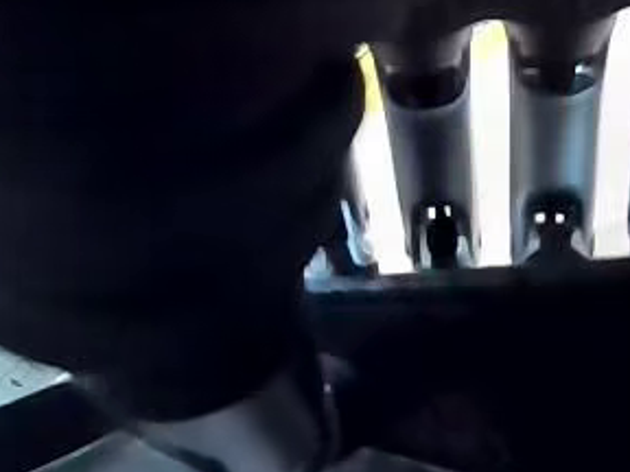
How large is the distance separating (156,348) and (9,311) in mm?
13

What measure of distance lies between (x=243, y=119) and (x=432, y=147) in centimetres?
7.4

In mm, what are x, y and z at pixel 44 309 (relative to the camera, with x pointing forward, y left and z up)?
(66, 24, -7)

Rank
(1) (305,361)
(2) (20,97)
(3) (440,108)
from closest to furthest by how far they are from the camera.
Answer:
(2) (20,97) < (1) (305,361) < (3) (440,108)

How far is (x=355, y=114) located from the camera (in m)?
0.07

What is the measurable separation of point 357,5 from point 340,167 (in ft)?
0.05

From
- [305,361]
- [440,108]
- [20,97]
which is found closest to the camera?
[20,97]

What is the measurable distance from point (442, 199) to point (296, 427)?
64 mm

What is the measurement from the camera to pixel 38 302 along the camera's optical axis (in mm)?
66

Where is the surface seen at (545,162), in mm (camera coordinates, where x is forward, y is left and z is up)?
(129, -43, 14)

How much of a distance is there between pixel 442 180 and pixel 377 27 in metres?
0.07

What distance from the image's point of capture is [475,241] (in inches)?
5.68

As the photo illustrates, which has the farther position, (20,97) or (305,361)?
(305,361)

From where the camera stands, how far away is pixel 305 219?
0.234 ft

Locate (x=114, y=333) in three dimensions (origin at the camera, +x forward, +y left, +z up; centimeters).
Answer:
(6.9, 1.9, -1.0)

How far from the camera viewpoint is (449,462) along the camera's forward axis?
93 mm

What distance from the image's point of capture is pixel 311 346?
0.09 meters

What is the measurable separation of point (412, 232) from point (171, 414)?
0.07m

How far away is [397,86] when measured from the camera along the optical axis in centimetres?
12.1

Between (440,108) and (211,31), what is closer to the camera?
(211,31)

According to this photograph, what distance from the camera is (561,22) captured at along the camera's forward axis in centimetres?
9.4

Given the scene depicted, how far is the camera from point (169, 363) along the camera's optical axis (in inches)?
2.87
